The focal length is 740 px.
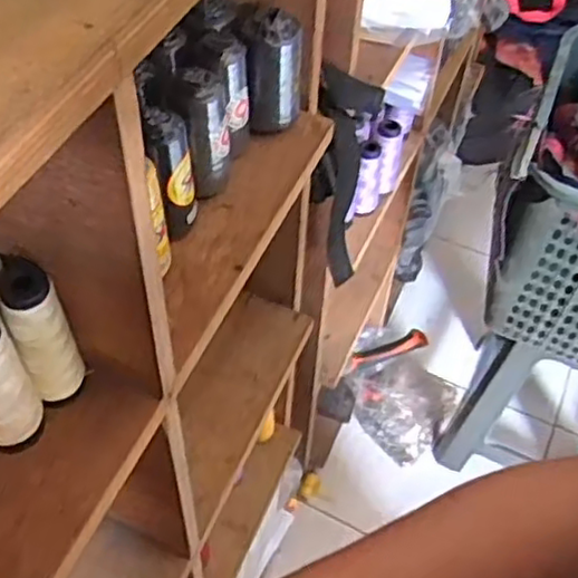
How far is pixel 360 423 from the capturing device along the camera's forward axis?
157.4 centimetres

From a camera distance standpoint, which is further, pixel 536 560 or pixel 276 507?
pixel 276 507

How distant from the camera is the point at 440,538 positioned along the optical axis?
0.38 metres

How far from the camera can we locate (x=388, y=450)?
61.18 inches

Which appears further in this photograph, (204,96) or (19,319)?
(204,96)

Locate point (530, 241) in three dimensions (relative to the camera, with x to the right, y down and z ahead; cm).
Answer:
(32.2, -6.7, 104.8)

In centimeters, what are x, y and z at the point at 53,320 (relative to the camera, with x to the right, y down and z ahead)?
(-14.7, 2.0, 45.0)

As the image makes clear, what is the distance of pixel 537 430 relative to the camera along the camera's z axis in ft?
5.24

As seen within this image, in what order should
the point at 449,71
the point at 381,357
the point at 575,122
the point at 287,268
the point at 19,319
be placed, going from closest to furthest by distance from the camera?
1. the point at 19,319
2. the point at 287,268
3. the point at 575,122
4. the point at 449,71
5. the point at 381,357

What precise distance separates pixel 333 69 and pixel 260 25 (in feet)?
0.60

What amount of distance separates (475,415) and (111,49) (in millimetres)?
1248

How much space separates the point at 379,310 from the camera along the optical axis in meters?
1.65

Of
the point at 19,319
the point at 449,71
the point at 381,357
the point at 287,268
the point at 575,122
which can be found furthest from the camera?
the point at 381,357

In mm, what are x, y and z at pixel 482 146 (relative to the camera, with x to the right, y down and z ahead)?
(511, -384, 2040)

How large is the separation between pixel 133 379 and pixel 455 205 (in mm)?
1606

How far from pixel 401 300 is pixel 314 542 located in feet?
1.91

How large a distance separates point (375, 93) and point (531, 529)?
0.53 meters

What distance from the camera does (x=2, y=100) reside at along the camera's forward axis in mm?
266

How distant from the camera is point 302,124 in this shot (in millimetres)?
695

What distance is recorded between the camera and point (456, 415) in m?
1.59

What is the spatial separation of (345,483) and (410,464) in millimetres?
138

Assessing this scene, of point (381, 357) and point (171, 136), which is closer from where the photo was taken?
point (171, 136)

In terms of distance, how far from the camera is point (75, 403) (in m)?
0.50
